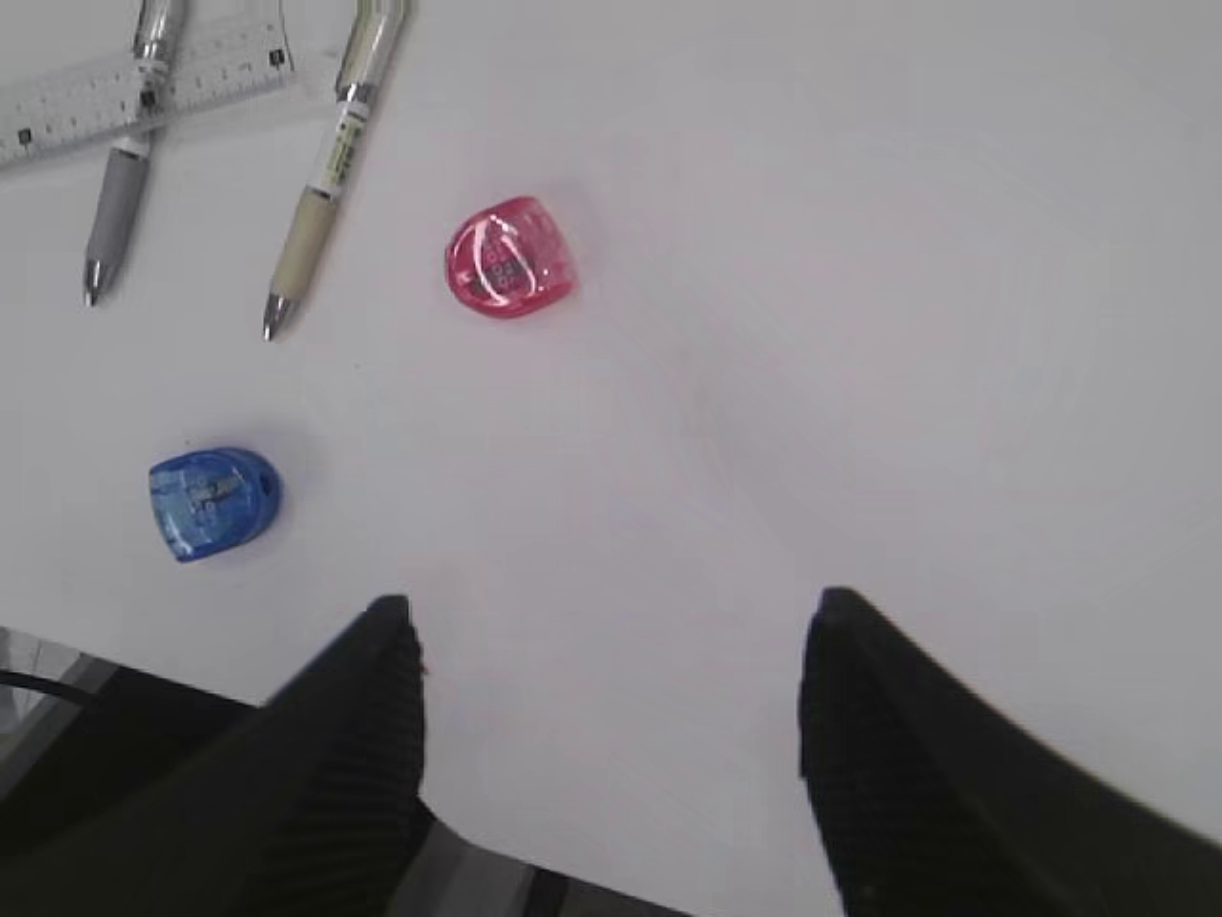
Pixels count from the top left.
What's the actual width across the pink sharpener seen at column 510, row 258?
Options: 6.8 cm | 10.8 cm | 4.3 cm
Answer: 4.3 cm
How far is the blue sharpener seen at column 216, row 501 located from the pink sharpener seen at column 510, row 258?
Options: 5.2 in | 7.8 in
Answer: 5.2 in
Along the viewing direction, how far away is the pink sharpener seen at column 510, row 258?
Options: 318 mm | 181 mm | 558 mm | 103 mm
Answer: 318 mm
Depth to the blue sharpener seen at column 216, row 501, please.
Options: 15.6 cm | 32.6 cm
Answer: 32.6 cm
